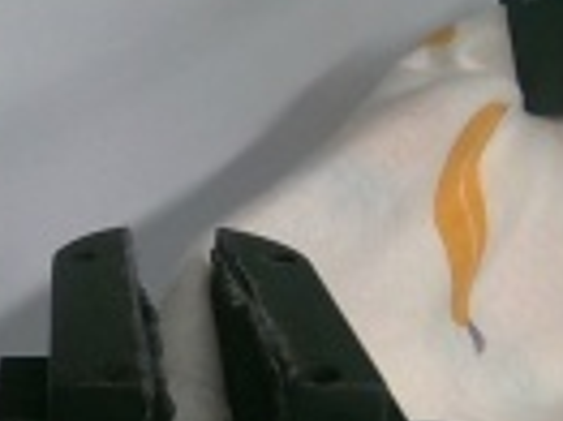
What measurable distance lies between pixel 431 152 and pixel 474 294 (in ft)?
0.089

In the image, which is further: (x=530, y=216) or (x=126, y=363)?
(x=530, y=216)

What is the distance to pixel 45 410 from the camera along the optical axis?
8.1 centimetres

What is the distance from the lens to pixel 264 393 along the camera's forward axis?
3.18 inches

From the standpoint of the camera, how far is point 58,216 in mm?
163

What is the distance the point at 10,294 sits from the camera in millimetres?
147

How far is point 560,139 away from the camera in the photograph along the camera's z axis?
207mm

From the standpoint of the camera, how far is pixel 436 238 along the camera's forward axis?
0.173 metres

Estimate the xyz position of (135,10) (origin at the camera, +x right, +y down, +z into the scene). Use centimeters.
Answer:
(-3.4, -4.6, 21.3)

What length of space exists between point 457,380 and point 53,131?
86 mm

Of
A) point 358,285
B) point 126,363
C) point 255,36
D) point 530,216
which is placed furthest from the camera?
point 255,36

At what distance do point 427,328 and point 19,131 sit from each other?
0.082 meters

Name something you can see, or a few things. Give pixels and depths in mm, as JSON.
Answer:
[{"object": "cloth", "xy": [556, 294], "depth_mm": 193}]

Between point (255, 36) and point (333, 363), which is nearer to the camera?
point (333, 363)

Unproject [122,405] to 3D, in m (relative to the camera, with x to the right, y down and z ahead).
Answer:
(-0.013, 0.016, 0.076)

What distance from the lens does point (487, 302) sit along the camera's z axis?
182 millimetres

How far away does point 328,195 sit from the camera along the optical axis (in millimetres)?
150
